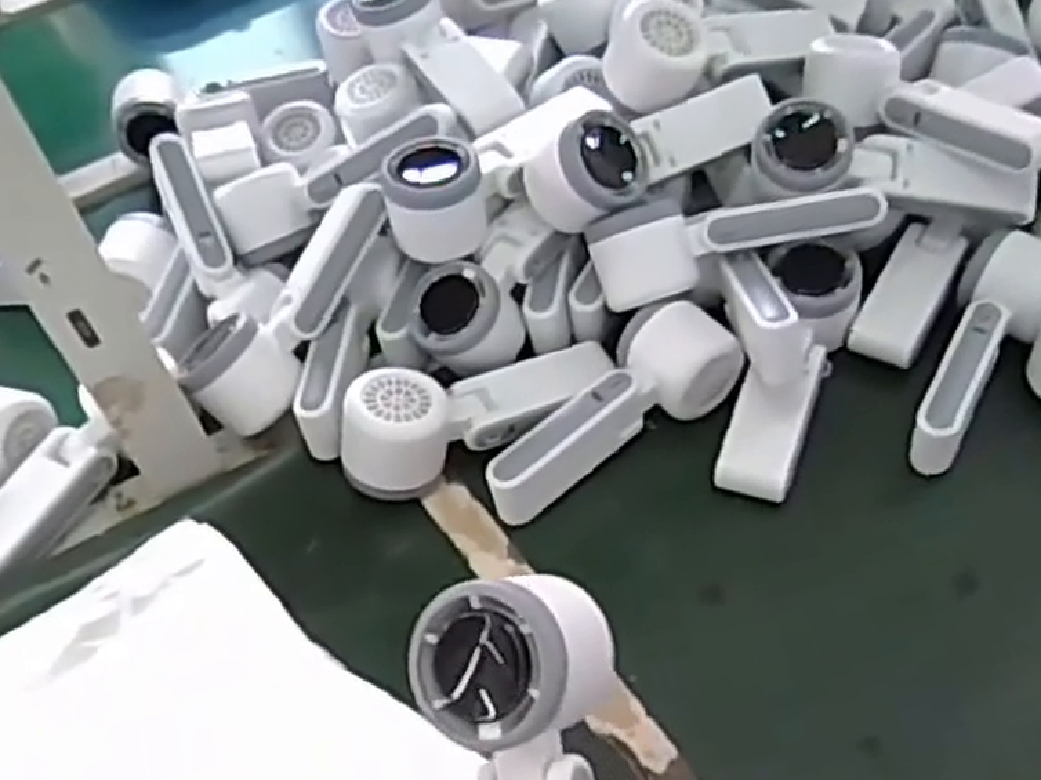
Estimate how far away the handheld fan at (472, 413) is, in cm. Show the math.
Endpoints: (342, 402), (610, 370)
Real size ≈ 15.9 cm
Size in the image = √((610 − 342)² + (402 − 370)²) = 270 px
Focal length ≈ 1090 px
Distance from the camera = focal length × real size ÷ size in the image = 1090 × 15.9 ÷ 270 = 64.2 cm
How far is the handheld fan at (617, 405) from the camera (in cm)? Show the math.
Endpoints: (486, 482), (731, 332)
Real size ≈ 16.4 cm
Size in the image = √((731 − 486)² + (482 − 332)²) = 287 px
Distance from the camera = focal length × real size ÷ size in the image = 1090 × 16.4 ÷ 287 = 62.3 cm
